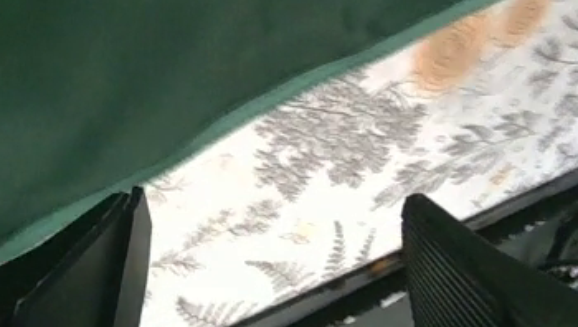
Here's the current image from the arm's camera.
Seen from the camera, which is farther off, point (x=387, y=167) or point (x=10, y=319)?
It would be point (x=387, y=167).
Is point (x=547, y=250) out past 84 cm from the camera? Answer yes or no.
no
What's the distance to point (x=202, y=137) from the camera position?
21.7 cm, roughly.
